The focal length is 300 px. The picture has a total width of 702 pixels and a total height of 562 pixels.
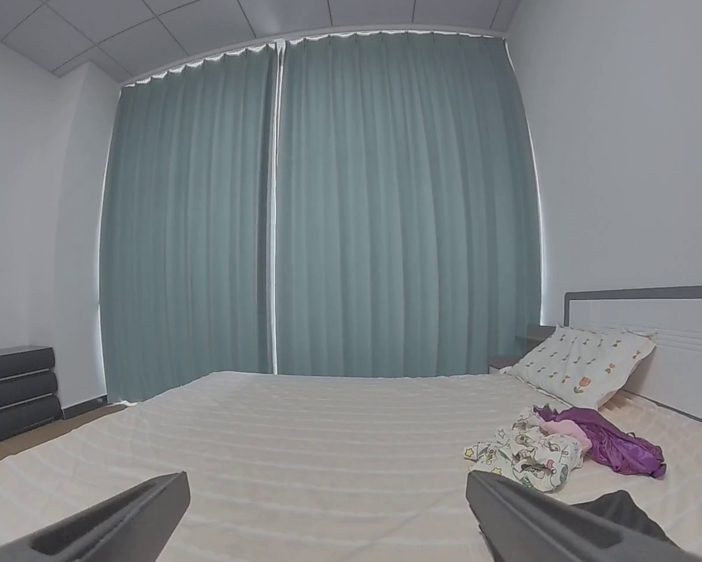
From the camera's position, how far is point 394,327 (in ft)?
6.218

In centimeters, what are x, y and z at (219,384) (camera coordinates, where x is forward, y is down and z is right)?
(131.4, 48.5, -62.9)

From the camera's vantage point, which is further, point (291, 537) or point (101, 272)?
point (101, 272)

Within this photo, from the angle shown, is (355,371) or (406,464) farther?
(355,371)

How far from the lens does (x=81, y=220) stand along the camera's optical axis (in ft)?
6.094

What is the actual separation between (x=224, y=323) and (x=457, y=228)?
1.651m

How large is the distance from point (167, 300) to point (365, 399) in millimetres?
1663

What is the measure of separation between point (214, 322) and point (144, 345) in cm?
65.5

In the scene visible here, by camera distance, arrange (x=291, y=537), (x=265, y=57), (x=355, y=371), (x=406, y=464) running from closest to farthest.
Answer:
(x=291, y=537), (x=406, y=464), (x=355, y=371), (x=265, y=57)

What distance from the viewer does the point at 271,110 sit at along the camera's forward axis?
6.751 feet

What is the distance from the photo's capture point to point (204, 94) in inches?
83.08

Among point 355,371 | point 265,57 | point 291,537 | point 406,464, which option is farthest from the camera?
point 265,57

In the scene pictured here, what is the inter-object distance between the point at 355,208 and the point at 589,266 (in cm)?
138.3

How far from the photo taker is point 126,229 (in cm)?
205.2

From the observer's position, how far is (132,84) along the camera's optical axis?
2.184 meters

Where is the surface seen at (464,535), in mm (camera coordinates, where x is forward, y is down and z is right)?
(379, 407, 199)

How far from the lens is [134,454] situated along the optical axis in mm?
576

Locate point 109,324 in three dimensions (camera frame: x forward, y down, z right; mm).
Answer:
(1990, 288, -1930)

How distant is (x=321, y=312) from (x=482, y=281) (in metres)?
1.051

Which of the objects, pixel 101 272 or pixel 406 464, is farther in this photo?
pixel 101 272

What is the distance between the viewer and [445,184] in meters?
1.948

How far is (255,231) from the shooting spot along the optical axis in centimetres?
198.1

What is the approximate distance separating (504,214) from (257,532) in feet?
6.940
